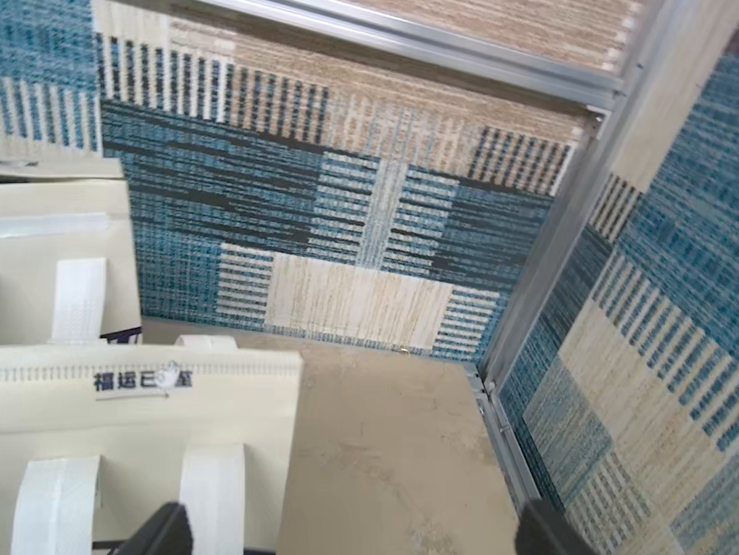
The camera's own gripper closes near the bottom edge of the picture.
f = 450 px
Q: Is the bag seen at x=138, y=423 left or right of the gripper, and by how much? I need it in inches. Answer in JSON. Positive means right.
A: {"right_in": -3.4}
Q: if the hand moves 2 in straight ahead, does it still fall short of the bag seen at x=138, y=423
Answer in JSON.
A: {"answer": true}
